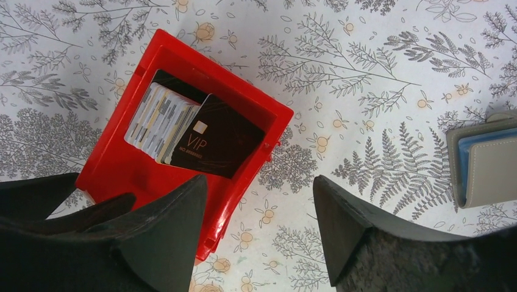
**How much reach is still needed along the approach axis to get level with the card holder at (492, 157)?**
68 millimeters

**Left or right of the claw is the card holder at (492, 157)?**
Right

